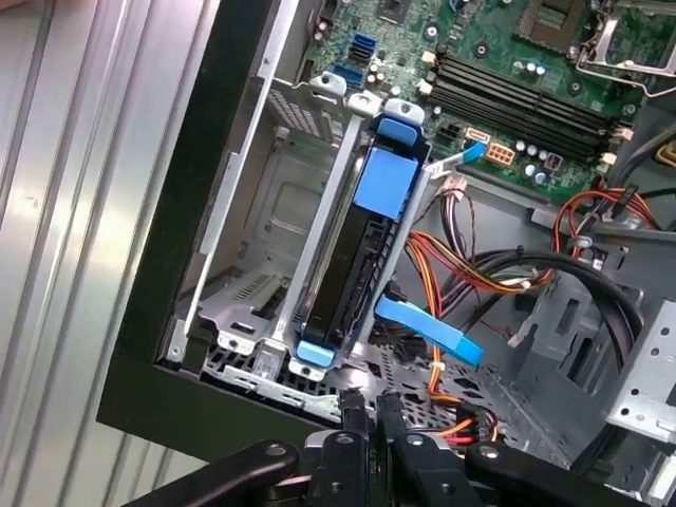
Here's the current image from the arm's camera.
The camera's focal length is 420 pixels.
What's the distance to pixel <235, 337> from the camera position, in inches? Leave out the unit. 7.8
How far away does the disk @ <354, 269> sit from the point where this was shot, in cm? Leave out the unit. 19.7
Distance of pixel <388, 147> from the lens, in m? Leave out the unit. 0.187
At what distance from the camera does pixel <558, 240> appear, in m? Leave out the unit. 0.323
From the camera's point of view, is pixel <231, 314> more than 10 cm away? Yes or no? Yes.
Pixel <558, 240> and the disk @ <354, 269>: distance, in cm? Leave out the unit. 20.7
